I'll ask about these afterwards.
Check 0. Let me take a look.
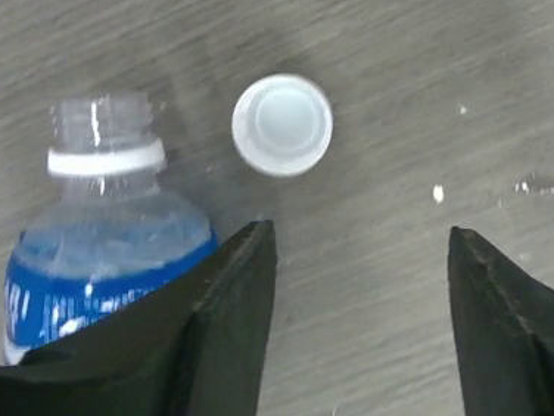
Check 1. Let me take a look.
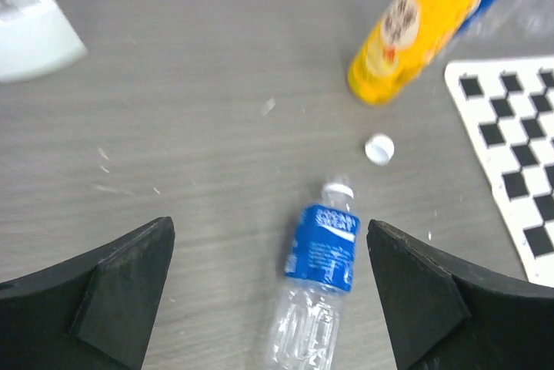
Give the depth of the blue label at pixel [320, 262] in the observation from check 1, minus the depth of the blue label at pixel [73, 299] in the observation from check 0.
5.1 inches.

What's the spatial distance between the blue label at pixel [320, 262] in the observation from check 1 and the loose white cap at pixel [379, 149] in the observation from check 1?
About 7.0 inches.

